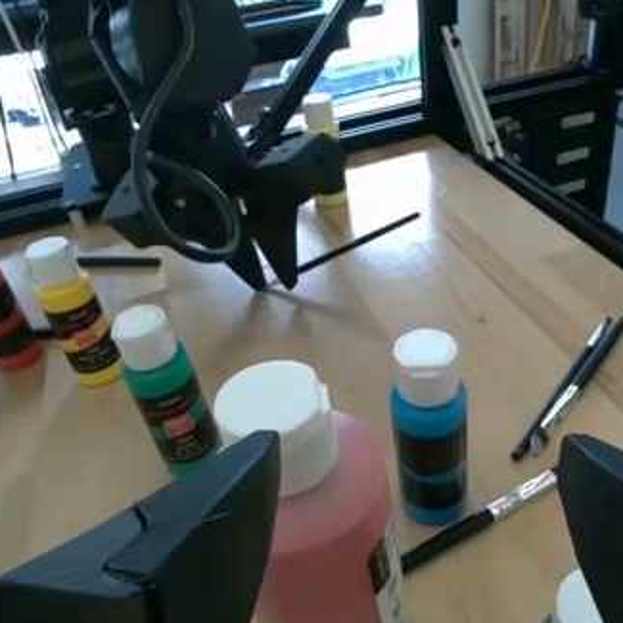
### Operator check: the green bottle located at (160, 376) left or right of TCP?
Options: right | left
left

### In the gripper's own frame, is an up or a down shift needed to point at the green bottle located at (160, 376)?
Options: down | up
down

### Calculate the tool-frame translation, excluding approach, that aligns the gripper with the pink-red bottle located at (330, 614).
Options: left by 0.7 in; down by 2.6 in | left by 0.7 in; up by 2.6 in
left by 0.7 in; down by 2.6 in

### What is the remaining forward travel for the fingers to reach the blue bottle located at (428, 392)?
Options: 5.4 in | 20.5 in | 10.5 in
5.4 in

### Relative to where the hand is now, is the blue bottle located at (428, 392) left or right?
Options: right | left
right

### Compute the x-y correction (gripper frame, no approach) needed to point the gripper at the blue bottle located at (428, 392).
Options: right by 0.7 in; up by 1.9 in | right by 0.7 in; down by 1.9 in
right by 0.7 in; down by 1.9 in

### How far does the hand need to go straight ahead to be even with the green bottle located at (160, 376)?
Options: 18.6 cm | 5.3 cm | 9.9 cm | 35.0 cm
18.6 cm

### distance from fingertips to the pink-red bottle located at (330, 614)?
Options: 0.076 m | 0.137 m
0.076 m

